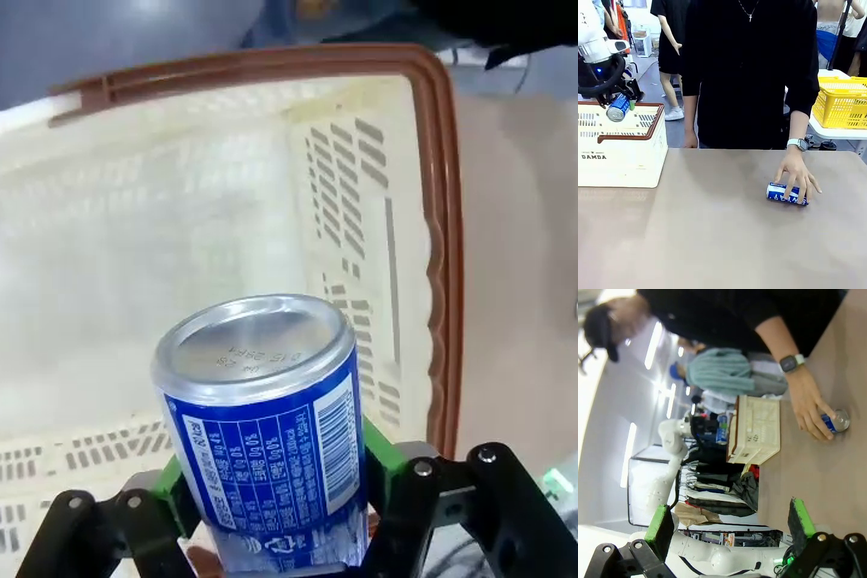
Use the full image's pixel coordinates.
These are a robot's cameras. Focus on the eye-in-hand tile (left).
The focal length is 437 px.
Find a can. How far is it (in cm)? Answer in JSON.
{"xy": [265, 421], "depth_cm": 9.2}
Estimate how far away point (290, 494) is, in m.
0.099
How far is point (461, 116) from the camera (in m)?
0.381
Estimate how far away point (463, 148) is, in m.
0.391
